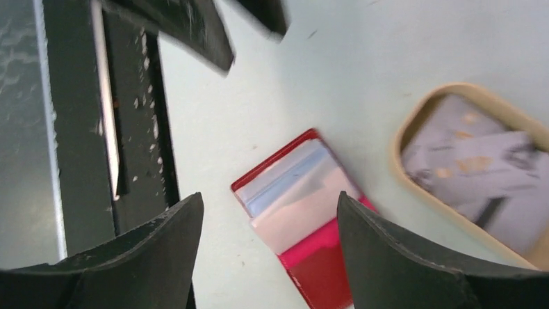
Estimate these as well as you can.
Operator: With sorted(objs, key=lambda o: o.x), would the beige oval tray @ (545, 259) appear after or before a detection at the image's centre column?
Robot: after
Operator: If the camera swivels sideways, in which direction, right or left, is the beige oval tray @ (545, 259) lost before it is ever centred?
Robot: left
